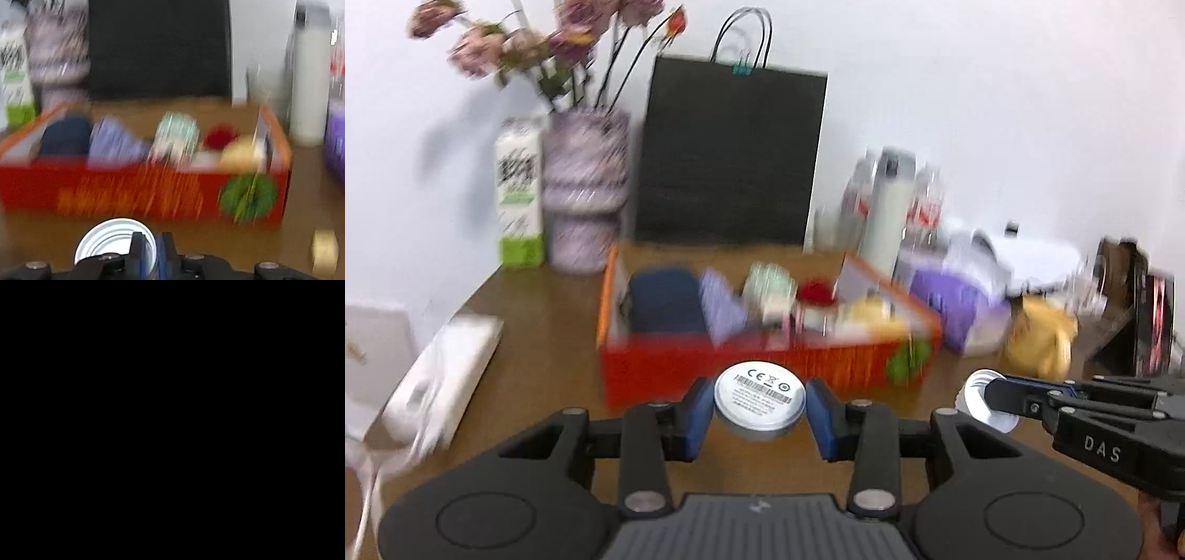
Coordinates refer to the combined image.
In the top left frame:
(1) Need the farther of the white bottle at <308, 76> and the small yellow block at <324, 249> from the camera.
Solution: The white bottle
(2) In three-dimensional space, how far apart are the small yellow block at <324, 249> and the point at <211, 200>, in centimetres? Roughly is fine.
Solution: 12 centimetres
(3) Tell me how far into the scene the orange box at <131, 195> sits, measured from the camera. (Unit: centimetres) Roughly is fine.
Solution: 33 centimetres
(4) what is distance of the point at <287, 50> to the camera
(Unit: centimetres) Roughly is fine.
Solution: 61 centimetres
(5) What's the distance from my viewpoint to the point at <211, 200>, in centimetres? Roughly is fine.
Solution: 33 centimetres
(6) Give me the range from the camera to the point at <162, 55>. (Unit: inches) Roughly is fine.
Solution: 23 inches
